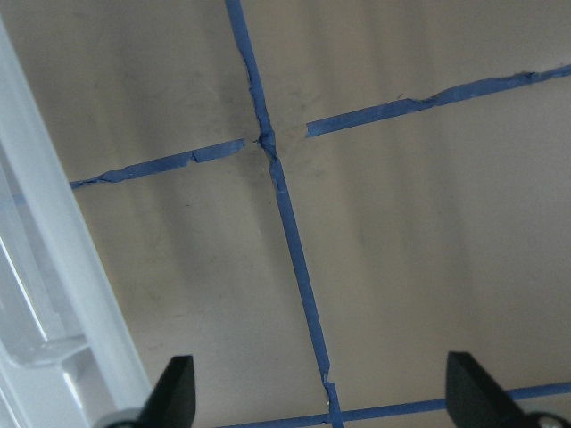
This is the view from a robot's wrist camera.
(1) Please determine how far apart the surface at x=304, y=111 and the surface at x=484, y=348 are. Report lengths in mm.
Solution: 226 mm
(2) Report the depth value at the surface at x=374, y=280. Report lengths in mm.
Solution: 313 mm
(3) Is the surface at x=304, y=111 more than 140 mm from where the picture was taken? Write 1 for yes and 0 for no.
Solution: 1
